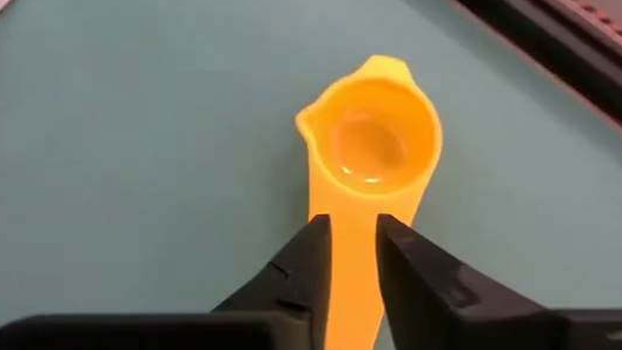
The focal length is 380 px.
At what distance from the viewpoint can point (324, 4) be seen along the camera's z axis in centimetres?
19.5

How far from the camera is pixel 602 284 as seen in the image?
16.8cm

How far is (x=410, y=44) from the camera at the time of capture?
0.628ft

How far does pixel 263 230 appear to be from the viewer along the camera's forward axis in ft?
0.56

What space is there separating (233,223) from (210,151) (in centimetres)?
3.5

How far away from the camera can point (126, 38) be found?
0.621ft

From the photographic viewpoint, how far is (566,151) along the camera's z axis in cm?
18.1

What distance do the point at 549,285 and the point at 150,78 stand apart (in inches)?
8.12

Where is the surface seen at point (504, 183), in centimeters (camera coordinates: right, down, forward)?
(9.0, 0.4, 17.7)

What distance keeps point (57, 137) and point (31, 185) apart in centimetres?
2.4

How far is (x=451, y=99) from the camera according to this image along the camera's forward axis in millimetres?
186

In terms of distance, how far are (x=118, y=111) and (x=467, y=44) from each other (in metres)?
0.17

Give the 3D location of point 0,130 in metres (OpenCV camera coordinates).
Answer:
(-0.141, -0.020, 0.179)

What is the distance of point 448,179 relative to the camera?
177mm

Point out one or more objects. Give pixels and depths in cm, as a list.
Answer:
- yellow measuring cup [372, 149]: 17.1 cm
